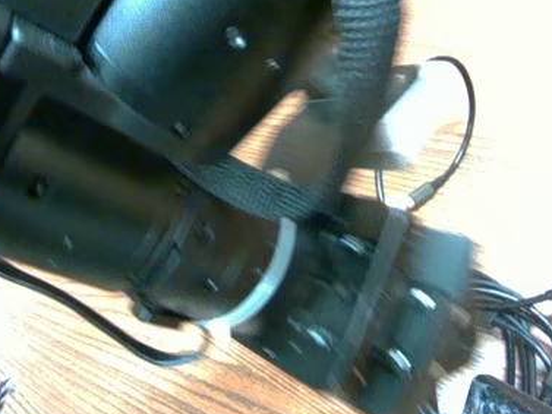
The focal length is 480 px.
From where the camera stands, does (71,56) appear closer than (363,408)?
Yes

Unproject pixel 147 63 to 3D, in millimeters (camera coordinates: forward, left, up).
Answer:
(89, 25, 27)

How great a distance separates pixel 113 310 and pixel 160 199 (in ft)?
1.037

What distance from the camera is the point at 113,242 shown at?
122mm

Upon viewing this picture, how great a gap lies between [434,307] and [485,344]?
0.202 m

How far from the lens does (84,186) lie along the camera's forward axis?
0.113m

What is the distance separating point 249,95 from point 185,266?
0.058 metres

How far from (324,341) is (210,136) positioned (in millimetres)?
85

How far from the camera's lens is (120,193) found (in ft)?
0.390

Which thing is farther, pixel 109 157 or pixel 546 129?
pixel 546 129

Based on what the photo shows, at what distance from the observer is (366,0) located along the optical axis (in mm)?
89

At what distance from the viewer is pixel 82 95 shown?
9.4cm

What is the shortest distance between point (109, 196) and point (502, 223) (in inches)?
13.15

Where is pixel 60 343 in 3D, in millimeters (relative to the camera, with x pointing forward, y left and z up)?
(400, 190, -120)

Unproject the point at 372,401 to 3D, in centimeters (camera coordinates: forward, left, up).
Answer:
(15.6, -3.1, -6.3)

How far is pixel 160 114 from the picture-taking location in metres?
0.096

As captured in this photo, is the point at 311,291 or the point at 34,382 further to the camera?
the point at 34,382

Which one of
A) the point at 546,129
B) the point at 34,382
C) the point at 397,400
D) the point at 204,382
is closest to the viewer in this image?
the point at 397,400

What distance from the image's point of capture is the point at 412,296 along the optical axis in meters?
0.159

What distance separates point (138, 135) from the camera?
10.0cm

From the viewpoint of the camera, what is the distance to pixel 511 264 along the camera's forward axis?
35.4 cm

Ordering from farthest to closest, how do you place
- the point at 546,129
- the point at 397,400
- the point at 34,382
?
the point at 546,129 > the point at 34,382 > the point at 397,400

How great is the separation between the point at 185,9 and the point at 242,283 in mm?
87
